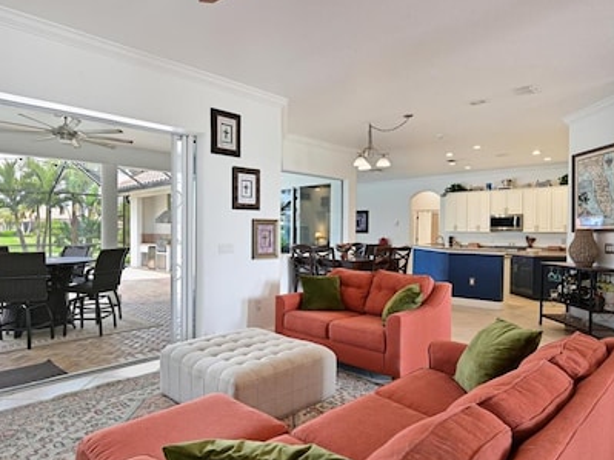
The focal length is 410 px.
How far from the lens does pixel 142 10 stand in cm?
286

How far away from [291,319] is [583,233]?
3.65m

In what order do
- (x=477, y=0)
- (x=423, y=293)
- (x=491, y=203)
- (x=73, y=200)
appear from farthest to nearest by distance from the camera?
(x=491, y=203)
(x=73, y=200)
(x=423, y=293)
(x=477, y=0)

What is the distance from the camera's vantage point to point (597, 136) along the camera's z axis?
5044 millimetres

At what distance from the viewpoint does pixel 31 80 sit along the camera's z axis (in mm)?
2975

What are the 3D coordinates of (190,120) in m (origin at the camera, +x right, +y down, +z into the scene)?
(-1.16, -1.07, 4.02)

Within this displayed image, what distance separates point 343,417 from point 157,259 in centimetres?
1027

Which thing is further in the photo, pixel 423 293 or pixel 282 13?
pixel 423 293

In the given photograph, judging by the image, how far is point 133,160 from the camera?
7263 mm

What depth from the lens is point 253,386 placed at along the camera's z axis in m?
2.35

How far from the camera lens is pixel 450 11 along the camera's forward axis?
2.96m

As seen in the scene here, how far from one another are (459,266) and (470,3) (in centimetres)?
543

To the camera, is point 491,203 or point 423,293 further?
point 491,203

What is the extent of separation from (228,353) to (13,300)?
271 cm

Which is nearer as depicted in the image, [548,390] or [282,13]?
[548,390]

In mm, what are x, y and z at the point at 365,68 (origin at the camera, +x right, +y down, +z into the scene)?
(539, -1514, 3944)

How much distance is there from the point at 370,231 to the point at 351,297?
8.65m

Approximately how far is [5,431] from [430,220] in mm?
12337

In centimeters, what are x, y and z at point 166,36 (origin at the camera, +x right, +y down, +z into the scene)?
(-113, -155, 327)

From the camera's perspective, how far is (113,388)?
3.06 metres

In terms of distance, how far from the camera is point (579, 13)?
3048 millimetres

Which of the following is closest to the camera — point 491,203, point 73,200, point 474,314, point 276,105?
point 276,105

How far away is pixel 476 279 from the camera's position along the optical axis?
729cm
